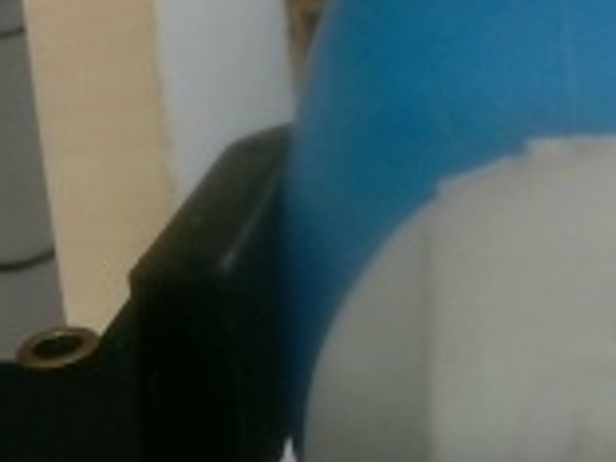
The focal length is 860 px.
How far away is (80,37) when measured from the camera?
1.603 feet

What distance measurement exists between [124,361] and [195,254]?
0.010 meters

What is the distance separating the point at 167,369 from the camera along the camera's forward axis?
0.080 meters

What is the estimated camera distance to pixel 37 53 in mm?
499

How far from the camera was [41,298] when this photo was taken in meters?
1.263

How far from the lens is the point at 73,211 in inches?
19.57

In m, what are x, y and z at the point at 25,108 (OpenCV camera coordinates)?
(-0.376, -0.170, 1.246)

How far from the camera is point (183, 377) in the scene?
8.0 centimetres

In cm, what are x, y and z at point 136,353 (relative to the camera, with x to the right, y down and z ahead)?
(-1.4, 1.0, 7.6)

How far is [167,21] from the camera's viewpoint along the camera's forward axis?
460mm

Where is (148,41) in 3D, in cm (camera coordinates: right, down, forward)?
(-8.3, -10.2, 47.5)

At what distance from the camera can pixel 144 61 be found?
0.477 metres

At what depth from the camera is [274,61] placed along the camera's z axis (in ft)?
1.451
